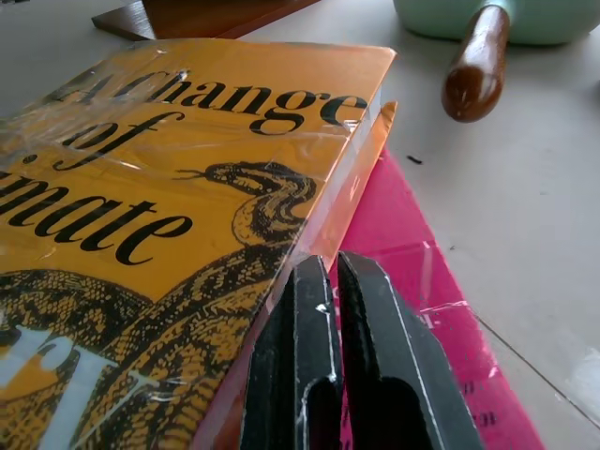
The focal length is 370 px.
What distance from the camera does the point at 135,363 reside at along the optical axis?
82 millimetres

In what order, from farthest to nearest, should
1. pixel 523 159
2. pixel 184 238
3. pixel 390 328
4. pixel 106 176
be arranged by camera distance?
pixel 523 159, pixel 106 176, pixel 184 238, pixel 390 328

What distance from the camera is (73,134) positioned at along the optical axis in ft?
0.515

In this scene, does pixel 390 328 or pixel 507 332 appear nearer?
pixel 390 328

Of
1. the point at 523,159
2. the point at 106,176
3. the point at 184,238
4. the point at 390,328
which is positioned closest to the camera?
the point at 390,328

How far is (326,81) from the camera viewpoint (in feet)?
0.487

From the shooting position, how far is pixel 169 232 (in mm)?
107

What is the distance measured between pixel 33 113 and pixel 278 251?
0.536 ft

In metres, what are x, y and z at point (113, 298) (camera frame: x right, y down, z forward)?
(-0.047, 0.019, 0.094)

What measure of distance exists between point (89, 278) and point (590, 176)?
20.2 centimetres

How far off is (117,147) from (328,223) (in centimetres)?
9.0

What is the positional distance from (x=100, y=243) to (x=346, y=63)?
0.388 ft

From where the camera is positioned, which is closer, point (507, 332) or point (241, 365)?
point (241, 365)

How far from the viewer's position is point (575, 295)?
0.124 metres

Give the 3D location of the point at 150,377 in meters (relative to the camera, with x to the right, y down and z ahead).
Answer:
(-0.031, 0.033, 0.079)

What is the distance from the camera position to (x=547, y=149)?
17.9 cm

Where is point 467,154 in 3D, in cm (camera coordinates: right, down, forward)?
(8.5, -3.5, 18.1)

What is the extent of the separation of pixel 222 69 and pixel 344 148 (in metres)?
0.089

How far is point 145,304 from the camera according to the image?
0.092m

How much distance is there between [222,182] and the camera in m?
0.118

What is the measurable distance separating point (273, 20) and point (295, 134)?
0.883 ft

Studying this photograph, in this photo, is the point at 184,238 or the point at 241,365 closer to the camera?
the point at 241,365

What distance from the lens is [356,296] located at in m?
0.074
